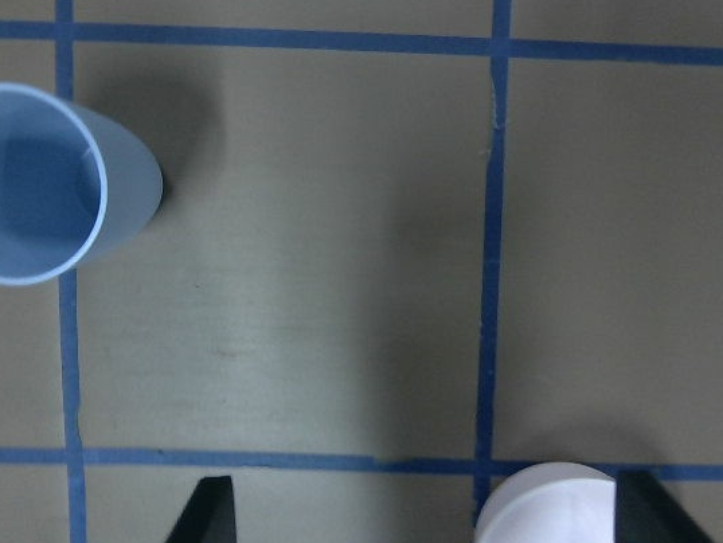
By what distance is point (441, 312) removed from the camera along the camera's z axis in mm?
358

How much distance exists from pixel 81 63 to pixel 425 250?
217 mm

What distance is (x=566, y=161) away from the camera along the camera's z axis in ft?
1.13

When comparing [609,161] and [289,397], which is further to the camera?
[289,397]

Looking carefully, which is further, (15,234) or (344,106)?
(344,106)

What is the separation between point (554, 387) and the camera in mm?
362

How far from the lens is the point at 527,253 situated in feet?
1.16

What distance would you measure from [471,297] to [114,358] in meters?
0.21

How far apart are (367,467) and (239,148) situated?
0.653 feet

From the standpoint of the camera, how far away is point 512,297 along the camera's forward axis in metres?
0.36

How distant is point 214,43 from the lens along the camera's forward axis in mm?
342

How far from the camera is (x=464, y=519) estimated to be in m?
0.37

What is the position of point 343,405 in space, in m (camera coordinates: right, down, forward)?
(-0.011, 0.078, 0.366)

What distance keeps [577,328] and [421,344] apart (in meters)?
0.09

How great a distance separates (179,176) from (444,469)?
22.9 centimetres

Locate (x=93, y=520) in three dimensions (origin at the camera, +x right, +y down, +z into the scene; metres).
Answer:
(-0.161, 0.150, 0.379)

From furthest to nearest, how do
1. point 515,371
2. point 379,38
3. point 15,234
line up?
point 515,371, point 379,38, point 15,234

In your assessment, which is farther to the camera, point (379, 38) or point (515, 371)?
point (515, 371)

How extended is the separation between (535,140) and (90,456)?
12.49 inches

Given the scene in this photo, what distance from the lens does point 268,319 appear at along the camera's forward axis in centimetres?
36.1

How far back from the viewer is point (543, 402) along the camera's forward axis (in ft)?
1.19

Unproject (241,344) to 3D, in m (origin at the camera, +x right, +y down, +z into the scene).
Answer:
(-0.070, 0.042, 0.364)

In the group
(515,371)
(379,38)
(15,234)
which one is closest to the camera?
(15,234)
